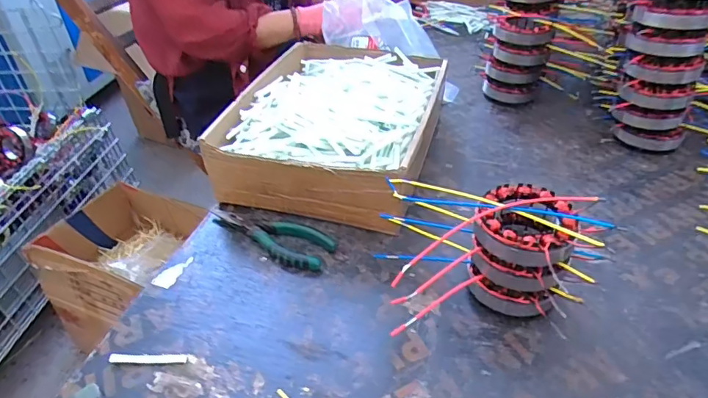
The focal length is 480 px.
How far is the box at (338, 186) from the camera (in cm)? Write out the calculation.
Opposite edges: (202, 134), (419, 173)
Actual span across the view ~ 29.9 cm
Apparent span = sqrt((419 - 202)**2 + (173 - 134)**2) = 220 px
Distance = focal length * actual span / apparent span = 480 * 29.9 / 220 = 65.2 cm
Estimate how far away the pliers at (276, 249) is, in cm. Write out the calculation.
Opposite edges: (214, 221), (336, 249)
Actual span across the view ~ 14.1 cm
Apparent span = sqrt((336 - 214)**2 + (249 - 221)**2) = 125 px
Distance = focal length * actual span / apparent span = 480 * 14.1 / 125 = 54.1 cm
